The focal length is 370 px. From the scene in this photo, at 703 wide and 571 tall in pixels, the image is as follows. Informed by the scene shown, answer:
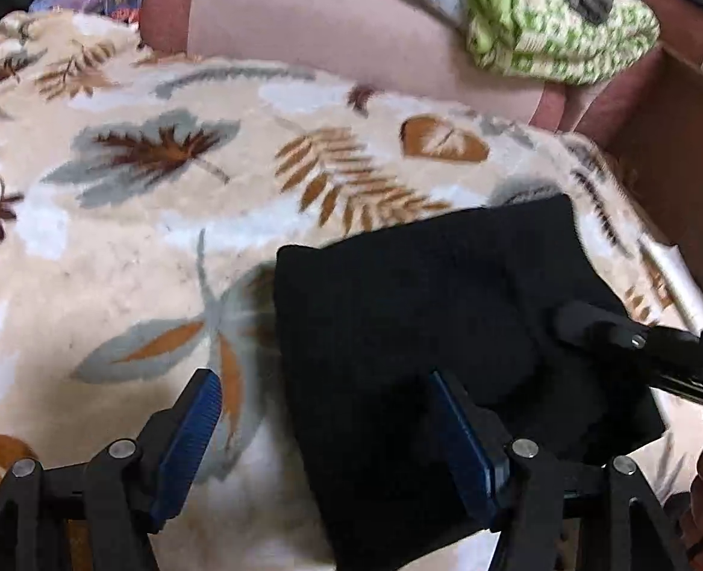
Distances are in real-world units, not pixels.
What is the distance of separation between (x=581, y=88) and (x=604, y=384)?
73.1 cm

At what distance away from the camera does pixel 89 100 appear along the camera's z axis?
0.915 feet

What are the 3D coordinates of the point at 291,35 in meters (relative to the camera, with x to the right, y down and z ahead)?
(-0.082, -0.370, 0.454)

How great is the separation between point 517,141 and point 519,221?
41.6 centimetres

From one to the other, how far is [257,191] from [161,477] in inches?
9.00

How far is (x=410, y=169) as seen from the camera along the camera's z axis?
347mm

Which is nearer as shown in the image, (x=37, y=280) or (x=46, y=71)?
(x=37, y=280)

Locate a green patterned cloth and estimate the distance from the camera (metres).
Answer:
(541, 28), 0.409 metres

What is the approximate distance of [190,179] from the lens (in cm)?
24.8

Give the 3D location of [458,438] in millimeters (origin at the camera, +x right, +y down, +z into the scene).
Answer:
(29, 40, 89)

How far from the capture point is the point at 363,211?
0.924 feet

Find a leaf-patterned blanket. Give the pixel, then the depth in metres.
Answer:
(100, 244), 0.186 metres

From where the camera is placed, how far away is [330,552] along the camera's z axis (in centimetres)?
13.1

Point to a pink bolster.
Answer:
[312, 28]

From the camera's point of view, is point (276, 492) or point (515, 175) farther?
point (515, 175)

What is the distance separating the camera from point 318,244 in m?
0.245

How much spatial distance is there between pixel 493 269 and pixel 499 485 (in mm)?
114

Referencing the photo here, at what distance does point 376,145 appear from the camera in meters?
0.358

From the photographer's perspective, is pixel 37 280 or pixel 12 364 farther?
pixel 37 280

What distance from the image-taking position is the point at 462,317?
151 millimetres
